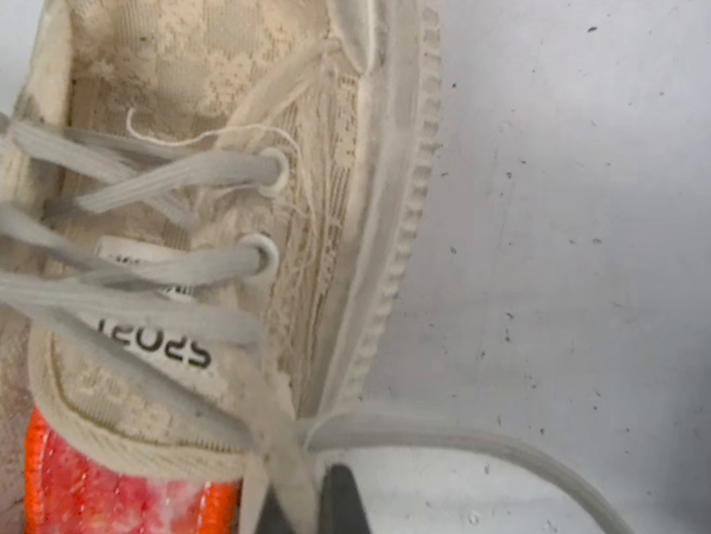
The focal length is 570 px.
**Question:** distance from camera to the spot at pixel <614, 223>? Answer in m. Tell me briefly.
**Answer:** About 0.179 m from the camera.

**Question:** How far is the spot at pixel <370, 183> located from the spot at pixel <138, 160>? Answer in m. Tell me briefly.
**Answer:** About 0.054 m.

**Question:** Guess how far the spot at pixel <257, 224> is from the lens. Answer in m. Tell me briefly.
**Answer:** Roughly 0.121 m.

